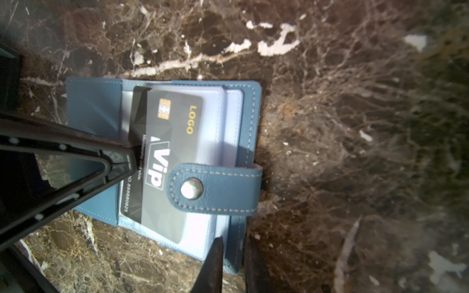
How far does the arm still need to advance before the fingertips are even with the slate-blue card holder near (93, 106), in cm? Digits only. 6.7
Is the black VIP credit card near (175, 141) within 2.4cm of the gripper's line of approach? Yes or no? no
To get the tool pointing straight at the slate-blue card holder near (93, 106), which way do I go and by how much, in cm? 10.5 to the left; 6.0 up
